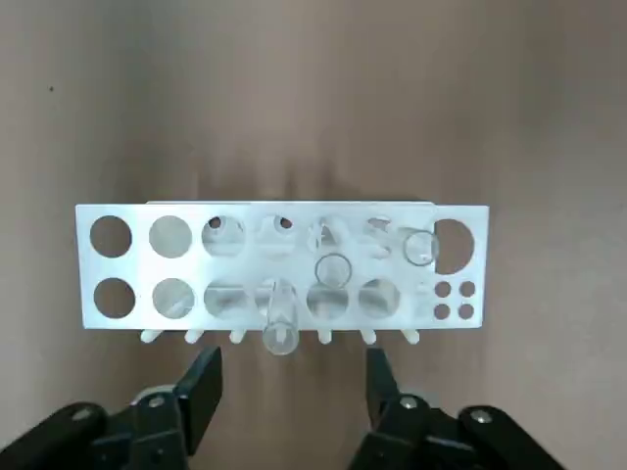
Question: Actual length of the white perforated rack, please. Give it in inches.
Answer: Best guess, 8.7 in.

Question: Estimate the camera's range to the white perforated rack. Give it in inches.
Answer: 8.0 in.

